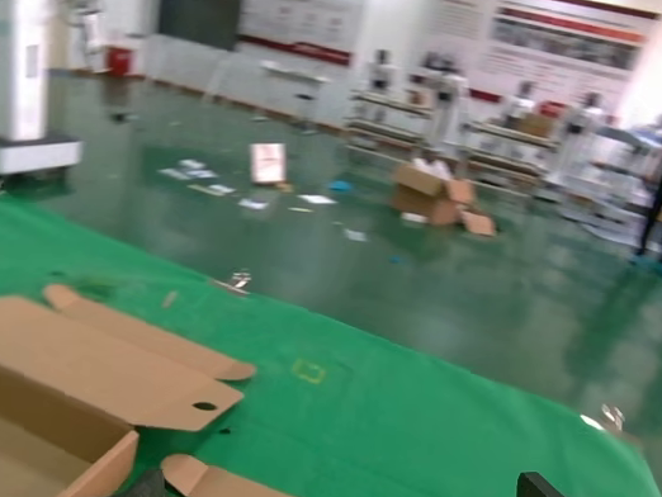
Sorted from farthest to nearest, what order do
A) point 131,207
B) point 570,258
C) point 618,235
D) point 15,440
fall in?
point 618,235
point 570,258
point 131,207
point 15,440

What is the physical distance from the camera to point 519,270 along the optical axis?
3715 mm

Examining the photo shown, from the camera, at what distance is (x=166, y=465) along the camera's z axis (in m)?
0.430

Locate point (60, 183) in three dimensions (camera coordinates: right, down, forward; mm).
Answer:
(-1806, -437, 3246)

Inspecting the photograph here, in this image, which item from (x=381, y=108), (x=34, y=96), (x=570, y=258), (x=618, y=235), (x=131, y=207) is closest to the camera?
(x=34, y=96)

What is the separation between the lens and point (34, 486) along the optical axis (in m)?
0.384

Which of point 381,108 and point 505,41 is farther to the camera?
point 381,108

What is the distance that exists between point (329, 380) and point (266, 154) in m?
3.760

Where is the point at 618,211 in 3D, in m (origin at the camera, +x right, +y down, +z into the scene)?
(2.998, -0.388, 5.300)

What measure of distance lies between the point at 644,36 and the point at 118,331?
234.72 inches

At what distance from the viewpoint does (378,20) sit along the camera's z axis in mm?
5959

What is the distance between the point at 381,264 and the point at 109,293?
267.7cm

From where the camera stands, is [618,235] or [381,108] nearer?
[618,235]

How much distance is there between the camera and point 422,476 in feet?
1.682

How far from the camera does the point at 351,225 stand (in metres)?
3.943

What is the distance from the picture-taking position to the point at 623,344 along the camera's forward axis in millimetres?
2877

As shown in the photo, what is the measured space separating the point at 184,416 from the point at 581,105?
588.3cm

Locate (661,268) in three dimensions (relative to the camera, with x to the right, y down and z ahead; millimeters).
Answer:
(2891, 174, 4427)

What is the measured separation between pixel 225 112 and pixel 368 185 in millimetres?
2635

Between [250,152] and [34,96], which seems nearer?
[34,96]

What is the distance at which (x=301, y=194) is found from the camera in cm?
443.1

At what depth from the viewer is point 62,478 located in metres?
0.397

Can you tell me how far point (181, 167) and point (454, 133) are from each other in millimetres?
3213
